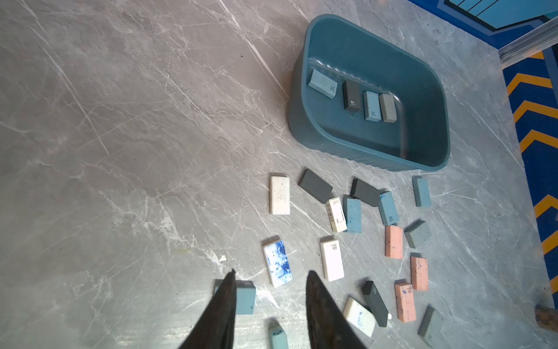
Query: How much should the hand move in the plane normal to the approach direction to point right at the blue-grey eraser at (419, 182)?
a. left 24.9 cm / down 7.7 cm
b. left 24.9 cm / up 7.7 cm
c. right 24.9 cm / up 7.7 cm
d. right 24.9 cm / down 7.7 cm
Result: d.
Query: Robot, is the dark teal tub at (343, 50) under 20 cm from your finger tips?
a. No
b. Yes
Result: a.
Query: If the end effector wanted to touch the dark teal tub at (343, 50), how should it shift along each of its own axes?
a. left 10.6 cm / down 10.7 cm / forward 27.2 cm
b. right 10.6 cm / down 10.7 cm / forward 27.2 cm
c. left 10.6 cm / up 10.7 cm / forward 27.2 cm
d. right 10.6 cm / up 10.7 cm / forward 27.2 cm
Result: d.
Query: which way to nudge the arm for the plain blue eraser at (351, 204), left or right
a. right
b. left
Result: a.
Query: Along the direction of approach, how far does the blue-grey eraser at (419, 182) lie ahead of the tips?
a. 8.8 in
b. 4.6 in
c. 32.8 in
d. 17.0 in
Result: a.
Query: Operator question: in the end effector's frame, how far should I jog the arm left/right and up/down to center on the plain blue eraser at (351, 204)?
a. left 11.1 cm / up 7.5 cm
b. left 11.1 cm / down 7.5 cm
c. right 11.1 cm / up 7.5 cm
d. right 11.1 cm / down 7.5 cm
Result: d.
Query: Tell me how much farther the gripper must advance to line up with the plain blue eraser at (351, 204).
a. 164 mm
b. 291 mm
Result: a.
